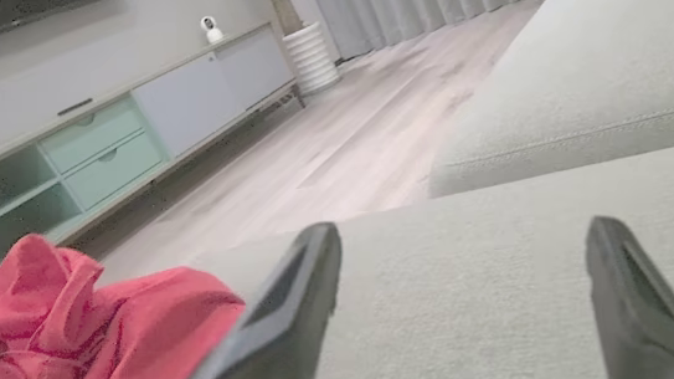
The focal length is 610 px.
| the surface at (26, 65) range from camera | 8.9ft |
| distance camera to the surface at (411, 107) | 7.9ft |
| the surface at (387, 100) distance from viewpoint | 8.9ft |
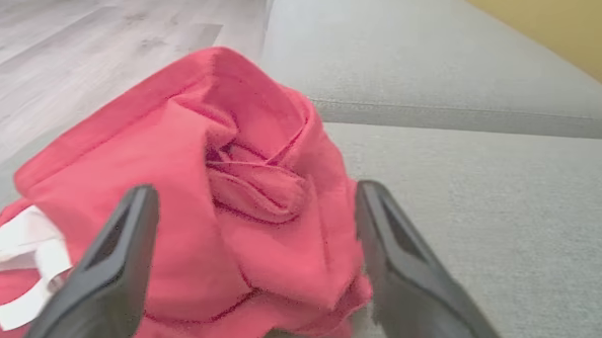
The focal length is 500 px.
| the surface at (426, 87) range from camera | 2.4ft |
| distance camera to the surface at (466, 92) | 2.4ft |
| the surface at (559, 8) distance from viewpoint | 3.4ft |
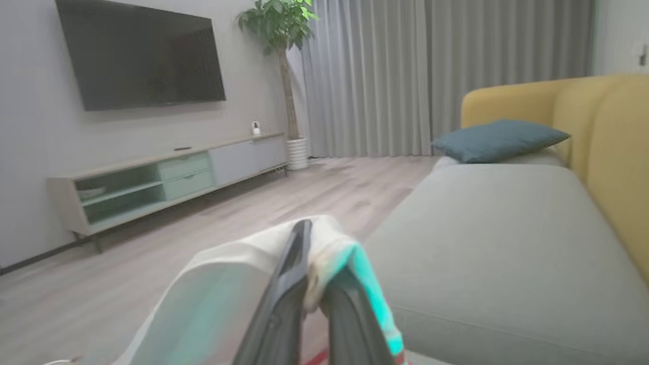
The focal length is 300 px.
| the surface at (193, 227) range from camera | 6.8ft |
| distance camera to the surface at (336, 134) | 13.6ft |
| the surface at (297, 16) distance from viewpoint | 10.7ft |
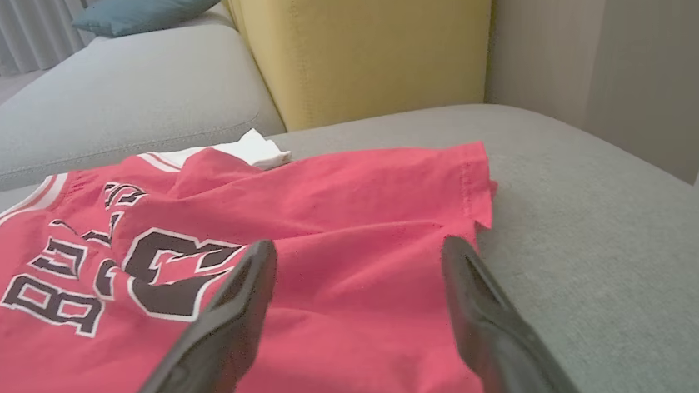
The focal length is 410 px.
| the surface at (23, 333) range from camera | 0.7ft |
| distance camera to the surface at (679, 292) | 0.7ft |
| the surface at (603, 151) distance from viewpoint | 1.2ft |
